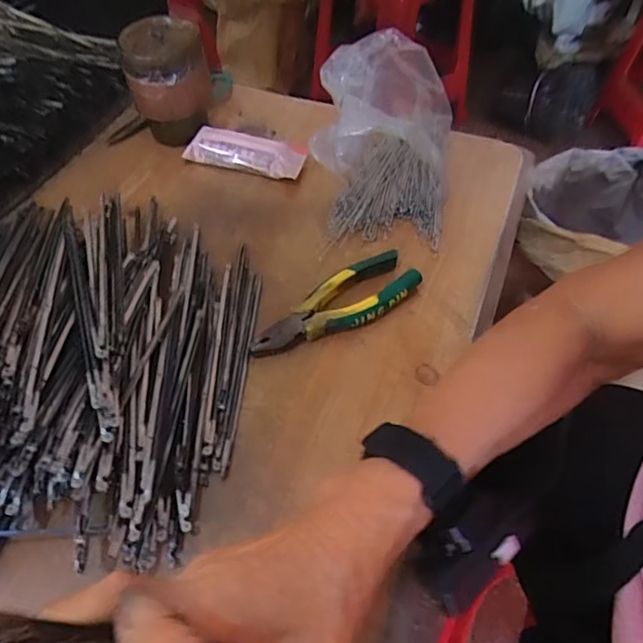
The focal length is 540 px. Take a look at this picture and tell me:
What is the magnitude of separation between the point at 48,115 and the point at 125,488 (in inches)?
16.42

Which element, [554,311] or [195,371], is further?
[195,371]

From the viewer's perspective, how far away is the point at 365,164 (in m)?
0.57

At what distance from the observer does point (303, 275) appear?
48.9cm

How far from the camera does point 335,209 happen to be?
53.7cm

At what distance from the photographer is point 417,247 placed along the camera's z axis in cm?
51.0

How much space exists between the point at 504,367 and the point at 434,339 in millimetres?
141

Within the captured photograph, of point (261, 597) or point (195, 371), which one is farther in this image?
point (195, 371)

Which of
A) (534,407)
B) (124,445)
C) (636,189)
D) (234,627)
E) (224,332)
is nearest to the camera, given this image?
(234,627)

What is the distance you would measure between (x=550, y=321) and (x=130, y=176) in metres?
0.46

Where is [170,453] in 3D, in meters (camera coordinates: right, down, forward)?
(-0.102, 0.089, 0.362)

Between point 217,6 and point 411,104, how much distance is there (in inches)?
55.95

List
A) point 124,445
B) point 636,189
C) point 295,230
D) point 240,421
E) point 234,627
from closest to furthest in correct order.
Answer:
point 234,627
point 124,445
point 240,421
point 295,230
point 636,189

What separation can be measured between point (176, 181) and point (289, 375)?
0.923 feet

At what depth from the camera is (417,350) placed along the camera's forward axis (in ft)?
1.44

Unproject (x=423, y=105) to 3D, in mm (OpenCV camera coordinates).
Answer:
(120, -253, 630)

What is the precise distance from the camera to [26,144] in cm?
53.9

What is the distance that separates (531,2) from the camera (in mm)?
1851

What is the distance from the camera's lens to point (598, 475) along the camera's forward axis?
0.48 metres

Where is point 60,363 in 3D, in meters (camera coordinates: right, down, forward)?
(-0.176, 0.028, 0.363)

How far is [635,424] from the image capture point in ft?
1.54

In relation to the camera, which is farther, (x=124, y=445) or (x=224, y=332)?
(x=224, y=332)

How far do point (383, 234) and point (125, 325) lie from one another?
0.840ft
